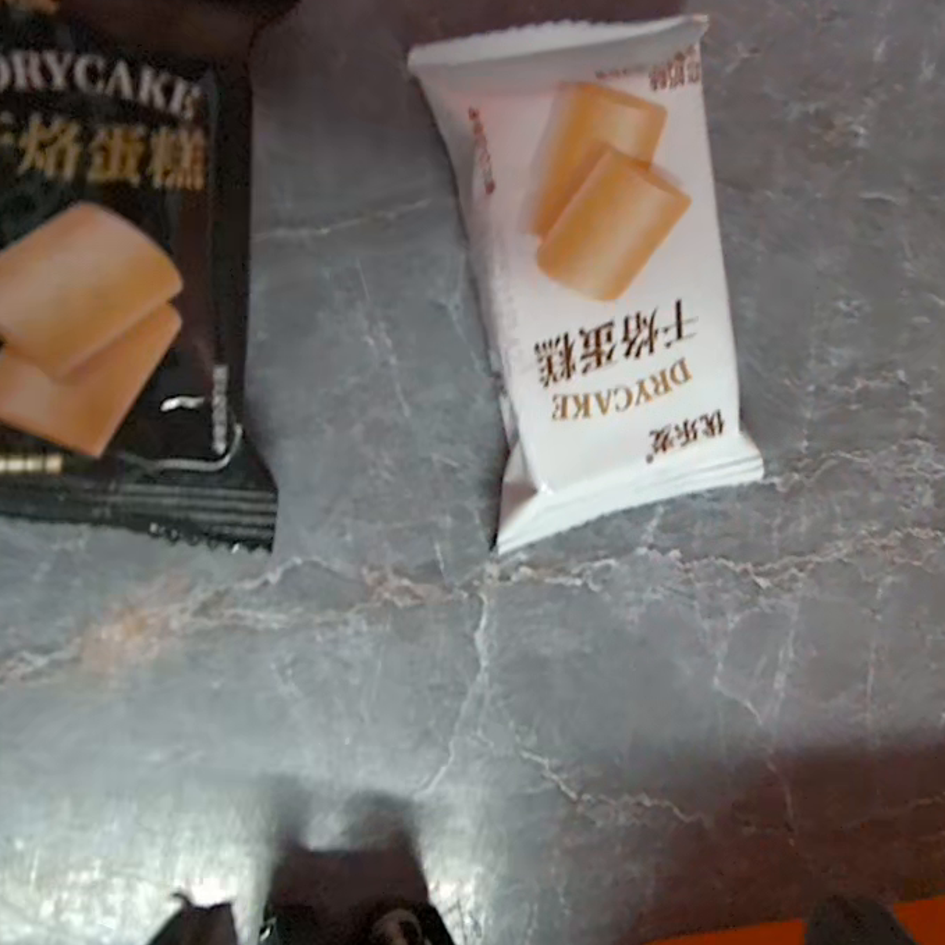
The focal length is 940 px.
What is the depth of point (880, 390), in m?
0.199
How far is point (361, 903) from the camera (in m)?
0.177
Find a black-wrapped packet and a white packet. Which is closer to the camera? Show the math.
Black-wrapped packet: at (86, 0), depth ≈ 12.3 cm
White packet: at (569, 105), depth ≈ 15.0 cm
Depths: 12.3 < 15.0
Answer: black-wrapped packet
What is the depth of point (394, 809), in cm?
17.7
